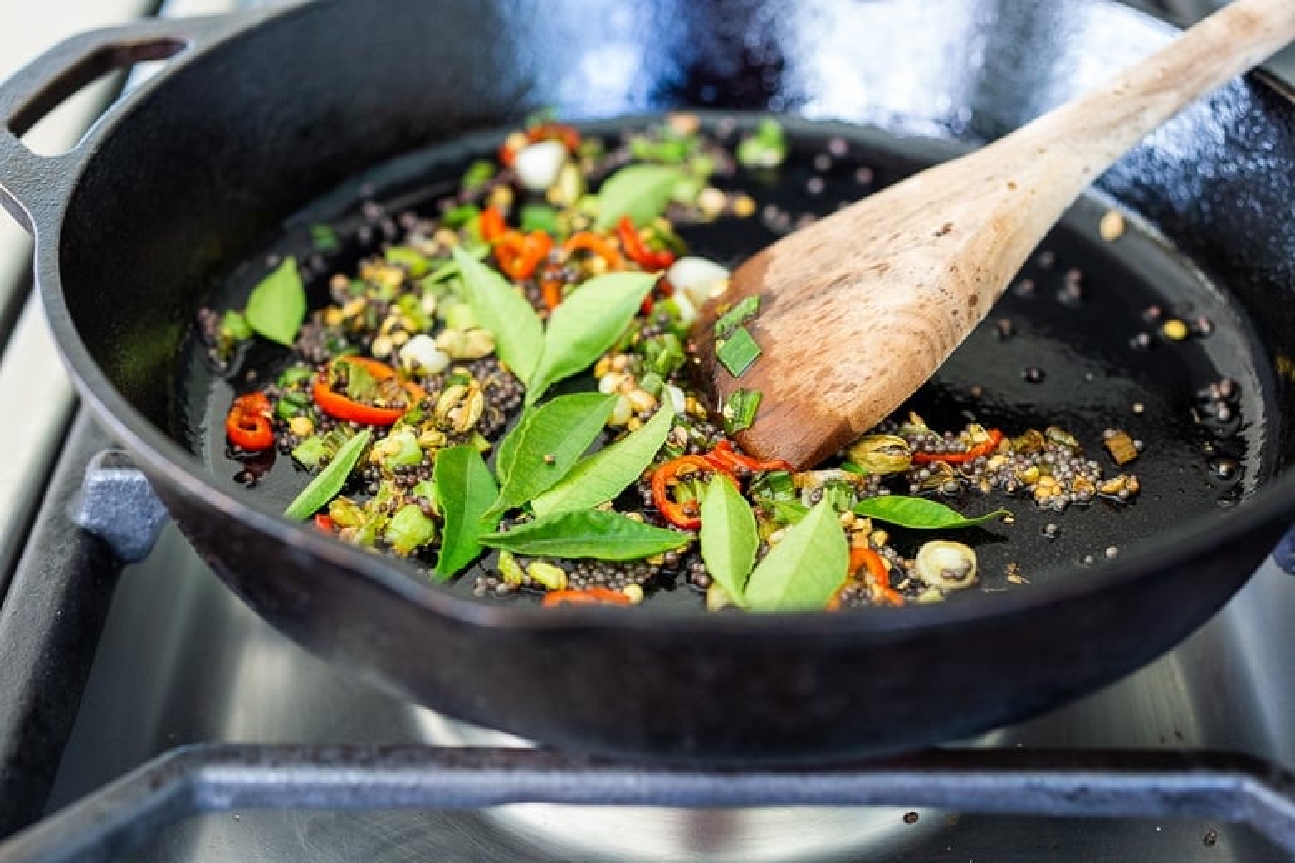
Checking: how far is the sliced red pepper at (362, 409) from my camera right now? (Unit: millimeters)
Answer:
The sliced red pepper at (362, 409) sits about 391 millimeters away.
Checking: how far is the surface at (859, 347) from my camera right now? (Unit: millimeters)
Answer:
The surface at (859, 347) sits about 380 millimeters away.
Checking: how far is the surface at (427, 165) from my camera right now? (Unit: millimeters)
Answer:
The surface at (427, 165) sits about 470 millimeters away.
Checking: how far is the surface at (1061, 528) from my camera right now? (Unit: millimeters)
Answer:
The surface at (1061, 528) sits about 373 millimeters away.
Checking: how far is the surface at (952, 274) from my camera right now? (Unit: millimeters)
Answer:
The surface at (952, 274) sits about 384 millimeters away.
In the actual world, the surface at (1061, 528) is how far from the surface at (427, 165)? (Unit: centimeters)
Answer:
I'd say 18.3 centimeters.
